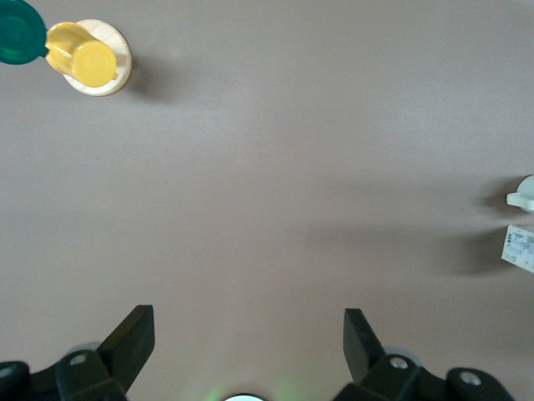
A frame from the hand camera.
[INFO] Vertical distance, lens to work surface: 63 centimeters
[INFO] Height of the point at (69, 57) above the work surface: 16 centimeters
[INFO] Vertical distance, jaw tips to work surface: 48 centimeters
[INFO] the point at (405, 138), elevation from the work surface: 0 centimeters
